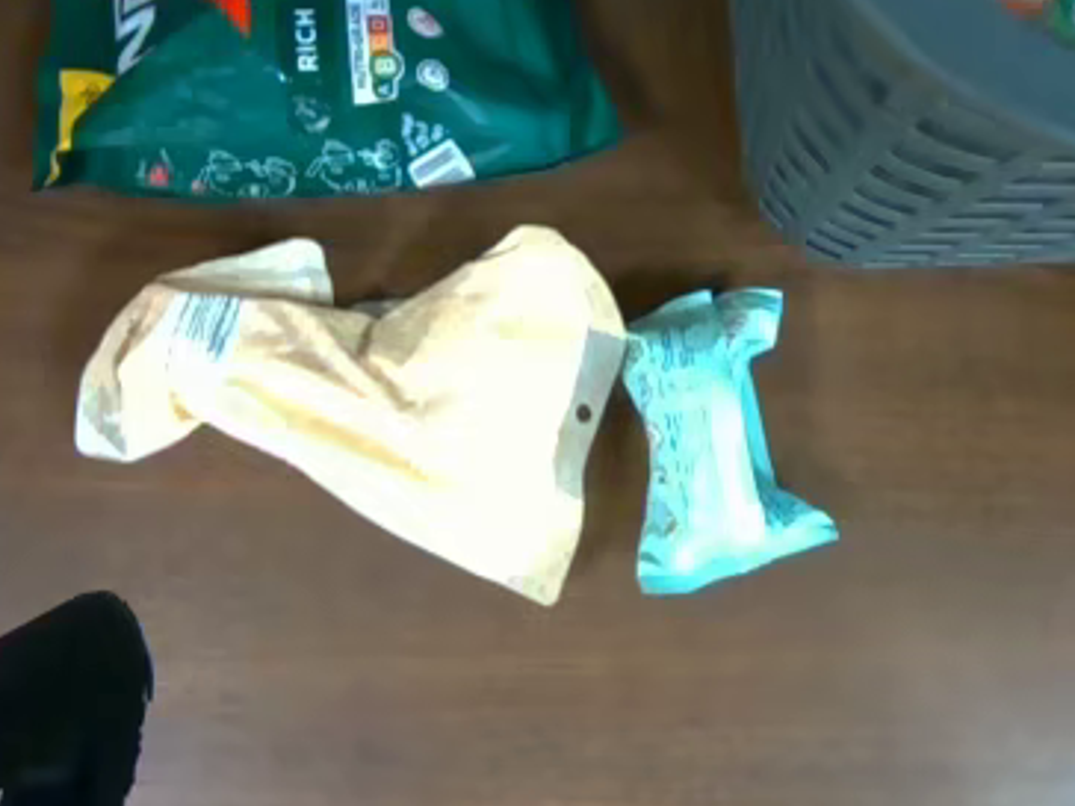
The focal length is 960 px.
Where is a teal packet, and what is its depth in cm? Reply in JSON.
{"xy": [710, 438], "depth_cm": 37.7}
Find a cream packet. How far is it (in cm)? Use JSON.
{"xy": [385, 397], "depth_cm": 38.2}
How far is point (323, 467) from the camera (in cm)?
38.8
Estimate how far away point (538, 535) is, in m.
0.387
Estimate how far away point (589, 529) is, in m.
0.409
